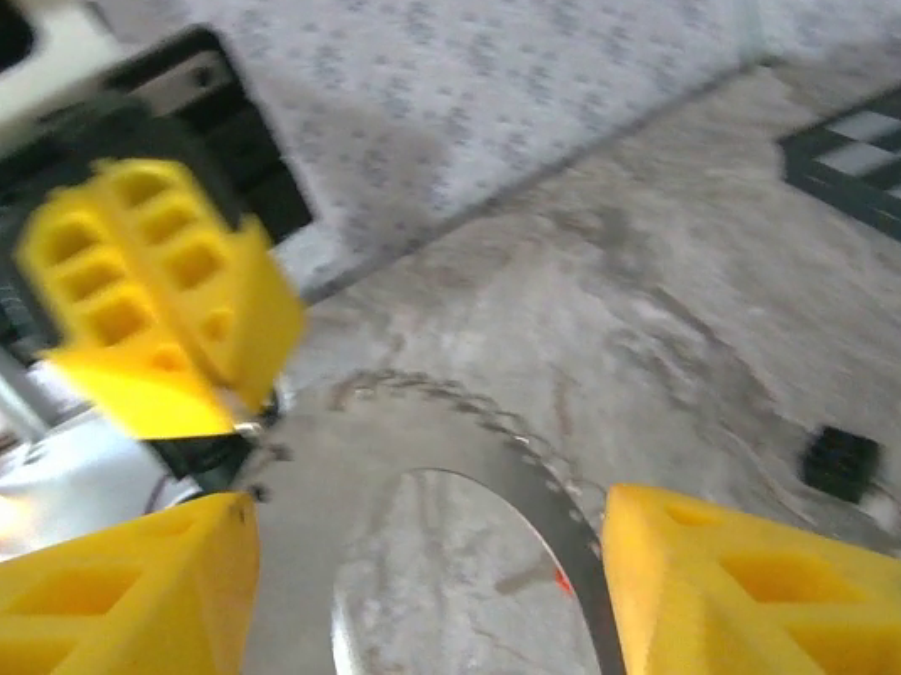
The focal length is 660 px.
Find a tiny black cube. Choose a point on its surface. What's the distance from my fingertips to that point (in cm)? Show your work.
Where the fingertips would meet: at (430, 520), depth ≈ 9.3 cm
Tiny black cube: at (842, 460), depth ≈ 35.2 cm
Ahead = object depth - fingertip depth = 35.2 - 9.3 = 25.9 cm
Right of the fingertips ≈ 22.6 cm
Down from the fingertips ≈ 6.7 cm
Straight-line distance = √(ahead² + right² + down²) = √(25.9² + 22.6² + 6.7²) = 35.0 cm
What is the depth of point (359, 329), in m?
0.694
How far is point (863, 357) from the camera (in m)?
0.425
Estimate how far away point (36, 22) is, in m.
0.143
